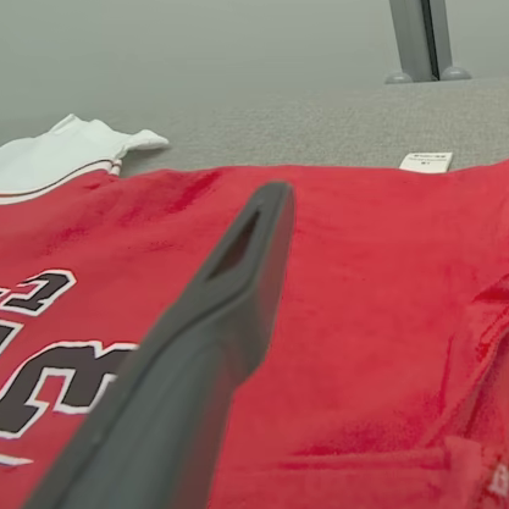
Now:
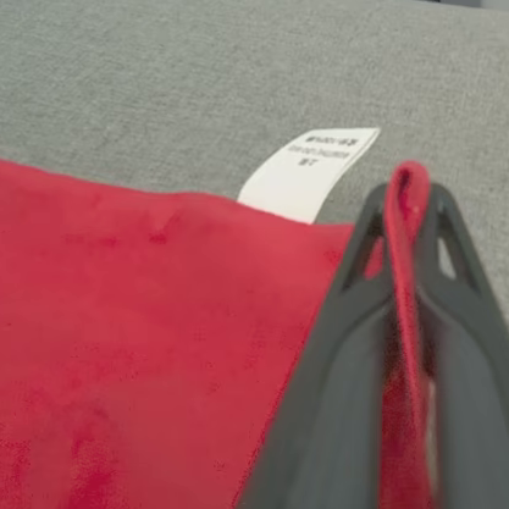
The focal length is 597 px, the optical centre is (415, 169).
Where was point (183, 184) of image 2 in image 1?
[352, 158]
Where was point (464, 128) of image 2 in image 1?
[496, 114]
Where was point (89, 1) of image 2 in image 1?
[247, 106]
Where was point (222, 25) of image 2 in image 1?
[336, 102]
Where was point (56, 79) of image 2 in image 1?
[251, 136]
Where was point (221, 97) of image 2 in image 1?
[353, 126]
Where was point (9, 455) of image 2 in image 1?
[322, 241]
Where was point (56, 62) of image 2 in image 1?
[246, 131]
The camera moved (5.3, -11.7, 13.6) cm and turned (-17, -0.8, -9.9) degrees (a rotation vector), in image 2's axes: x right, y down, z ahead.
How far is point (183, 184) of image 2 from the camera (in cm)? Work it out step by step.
In image 1: (352, 158)
Lens distortion: small
Corrected for the turn = (352, 158) rotated by (17, 0.8, 9.9) degrees = (376, -35)
Shift in y = -35 − 184 = -219 px
Pixels from centre = -35 − 169 = -204 px
Depth = (focal length × move down − pixels from centre × move ahead) / shift = (597 × (-11.7) − (-204) × 13.6) / (-219) = (-6984.9 − (-2774.4)) / (-219) = -4210.5 / (-219) = 19.2 cm
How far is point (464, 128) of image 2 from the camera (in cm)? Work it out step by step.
In image 1: (496, 114)
Lens distortion: small
Corrected for the turn = (496, 114) rotated by (17, 0.8, 9.9) degrees = (536, -57)
Shift in y = -57 − 128 = -185 px
Pixels from centre = -57 − 169 = -226 px
Depth = (focal length × move down − pixels from centre × move ahead) / shift = (597 × (-11.7) − (-226) × 13.6) / (-185) = (-6984.9 − (-3073.6)) / (-185) = -3911.3 / (-185) = 21.1 cm
